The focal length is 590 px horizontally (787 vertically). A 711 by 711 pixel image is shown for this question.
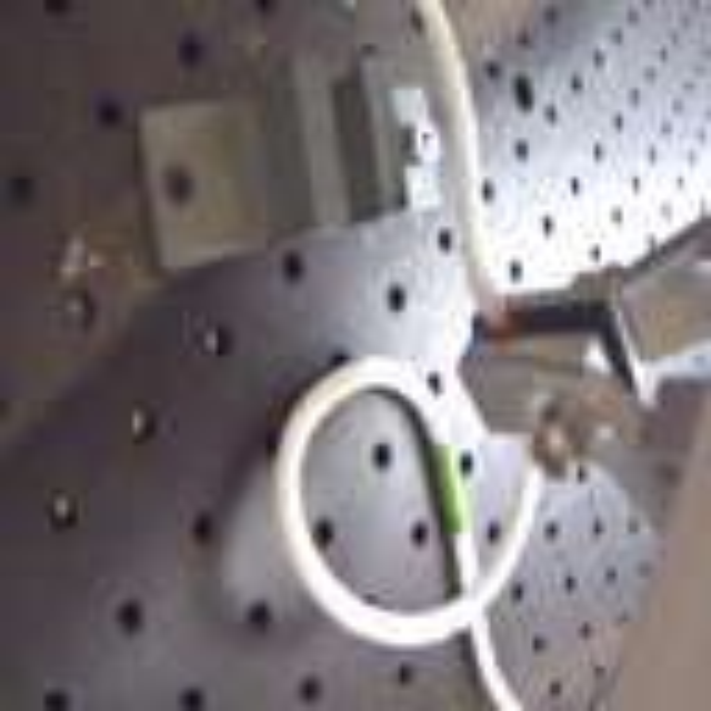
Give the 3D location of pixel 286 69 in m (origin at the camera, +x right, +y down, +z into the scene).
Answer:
(-0.016, -0.047, 0.119)

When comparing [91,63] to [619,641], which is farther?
[619,641]

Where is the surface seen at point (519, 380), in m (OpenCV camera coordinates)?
(0.033, 0.003, 0.120)

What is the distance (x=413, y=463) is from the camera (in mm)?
173

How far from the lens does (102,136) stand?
119 millimetres

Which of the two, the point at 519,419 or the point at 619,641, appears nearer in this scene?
the point at 519,419

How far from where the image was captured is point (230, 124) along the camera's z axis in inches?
5.28

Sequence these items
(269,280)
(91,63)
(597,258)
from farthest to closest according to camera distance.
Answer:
(597,258) → (269,280) → (91,63)

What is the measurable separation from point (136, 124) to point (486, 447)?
5.14 inches

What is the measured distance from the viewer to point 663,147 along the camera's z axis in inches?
10.62

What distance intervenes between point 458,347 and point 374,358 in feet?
0.118

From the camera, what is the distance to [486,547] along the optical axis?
19.2 centimetres

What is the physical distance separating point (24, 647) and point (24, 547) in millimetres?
18

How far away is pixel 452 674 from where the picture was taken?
185 mm

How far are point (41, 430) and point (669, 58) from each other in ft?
1.058

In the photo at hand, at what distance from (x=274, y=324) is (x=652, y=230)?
204 mm

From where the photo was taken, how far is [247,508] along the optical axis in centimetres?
14.2

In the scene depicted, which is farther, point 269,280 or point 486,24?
point 486,24

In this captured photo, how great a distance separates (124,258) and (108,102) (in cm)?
2.9

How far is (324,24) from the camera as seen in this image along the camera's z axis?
0.498 ft

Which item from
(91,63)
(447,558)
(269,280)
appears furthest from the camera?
(447,558)

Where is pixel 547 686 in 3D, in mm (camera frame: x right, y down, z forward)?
(77, 101, 218)

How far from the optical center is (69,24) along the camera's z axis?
0.371 ft
